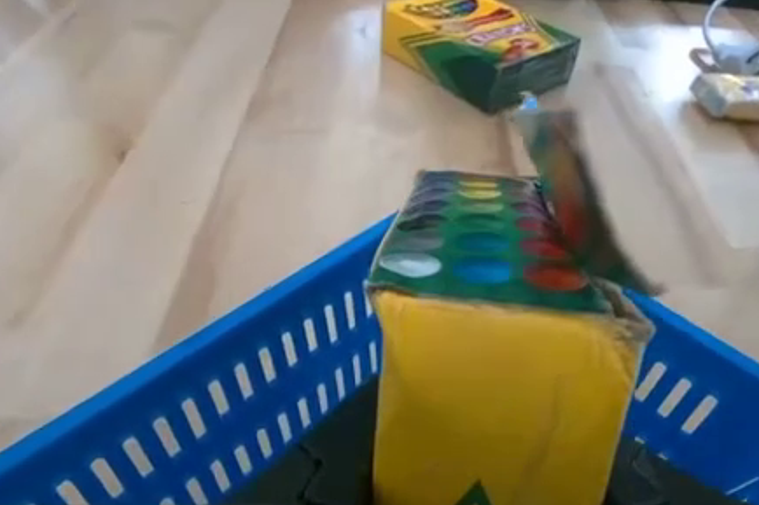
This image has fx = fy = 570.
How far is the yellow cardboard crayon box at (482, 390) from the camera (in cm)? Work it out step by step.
Physical size ≈ 2.5 cm
Opposite edges: (380, 390), (630, 390)
Size in pixels = 630 - 380 = 250 px
Depth = focal length × physical size / size in pixels = 570 × 2.5 / 250 = 5.7 cm
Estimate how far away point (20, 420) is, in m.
0.168
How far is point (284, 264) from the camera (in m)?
0.222
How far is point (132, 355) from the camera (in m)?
0.188
